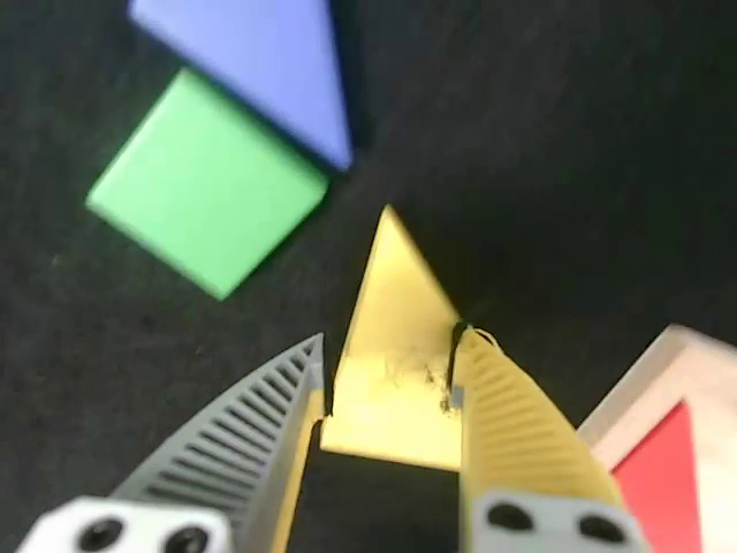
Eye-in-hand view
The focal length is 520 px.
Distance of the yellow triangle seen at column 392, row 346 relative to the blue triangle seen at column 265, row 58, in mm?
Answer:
70 mm.
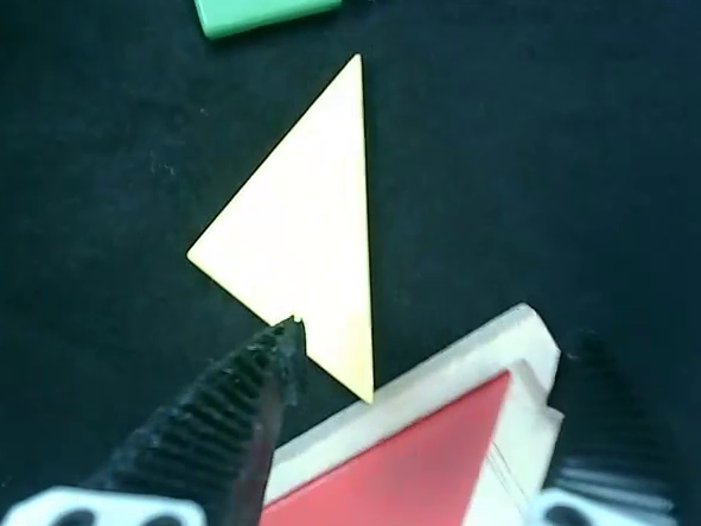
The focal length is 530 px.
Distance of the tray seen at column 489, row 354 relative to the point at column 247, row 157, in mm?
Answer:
91 mm.
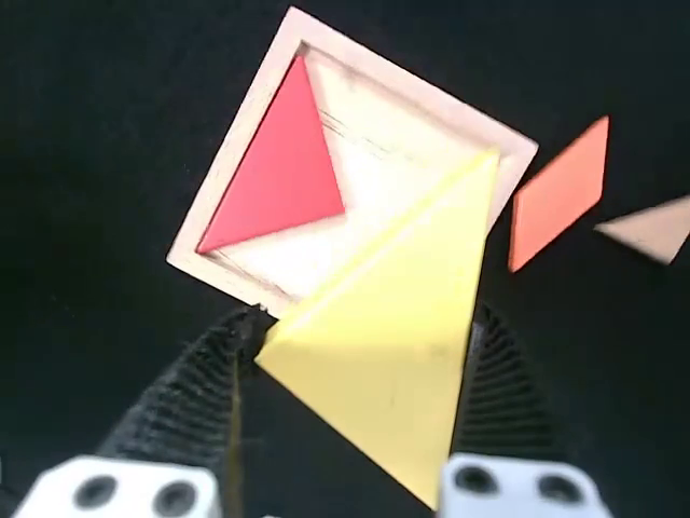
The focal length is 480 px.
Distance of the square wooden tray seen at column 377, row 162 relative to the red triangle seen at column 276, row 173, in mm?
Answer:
46 mm.
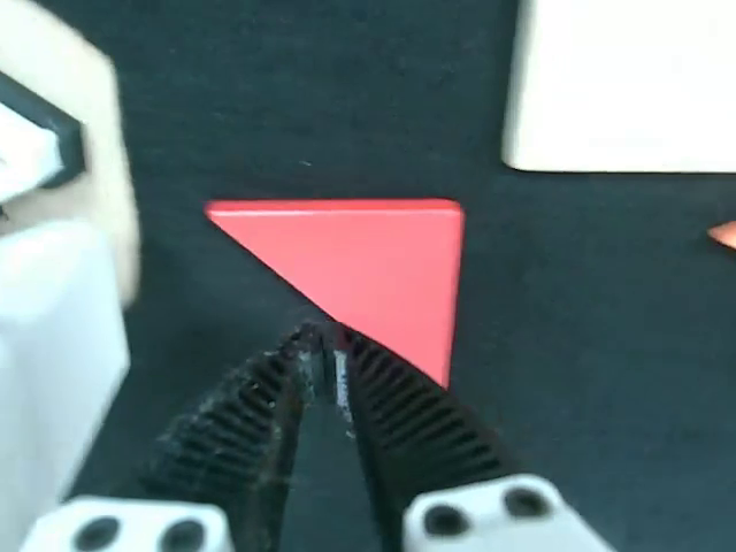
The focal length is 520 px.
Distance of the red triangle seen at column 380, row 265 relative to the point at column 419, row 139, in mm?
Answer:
38 mm.
